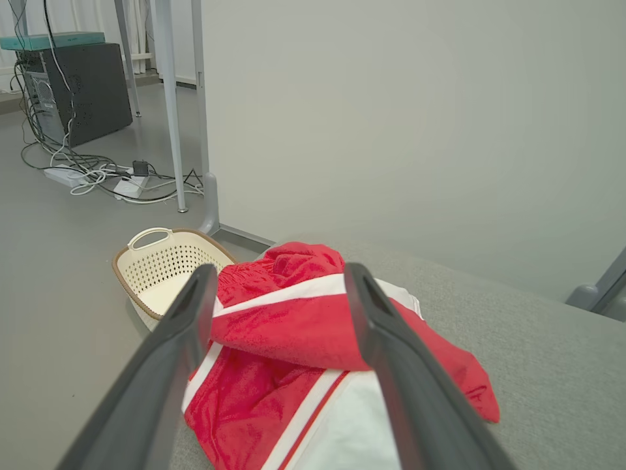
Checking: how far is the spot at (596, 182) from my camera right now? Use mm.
605 mm

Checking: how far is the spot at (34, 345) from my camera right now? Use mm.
621 mm

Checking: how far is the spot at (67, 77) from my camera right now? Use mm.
1317 mm

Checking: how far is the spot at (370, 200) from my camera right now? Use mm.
778 mm

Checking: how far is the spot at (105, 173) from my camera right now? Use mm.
1237 mm

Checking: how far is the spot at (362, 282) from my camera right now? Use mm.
95 mm

